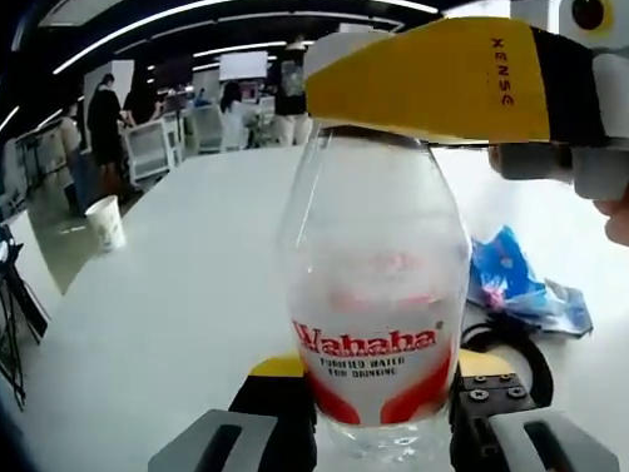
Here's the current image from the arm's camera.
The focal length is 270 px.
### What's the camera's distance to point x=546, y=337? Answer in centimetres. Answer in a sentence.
Point x=546, y=337 appears at a camera distance of 19.1 centimetres.

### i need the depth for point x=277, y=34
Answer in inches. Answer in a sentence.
The camera is separated from point x=277, y=34 by 152.9 inches.

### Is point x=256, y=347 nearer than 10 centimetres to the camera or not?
no

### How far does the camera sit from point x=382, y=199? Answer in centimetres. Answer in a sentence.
Along the camera's viewing axis, point x=382, y=199 is 6.0 centimetres out.

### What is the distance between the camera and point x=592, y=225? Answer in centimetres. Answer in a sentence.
The camera sees point x=592, y=225 at a depth of 39.8 centimetres.

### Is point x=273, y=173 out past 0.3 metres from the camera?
yes

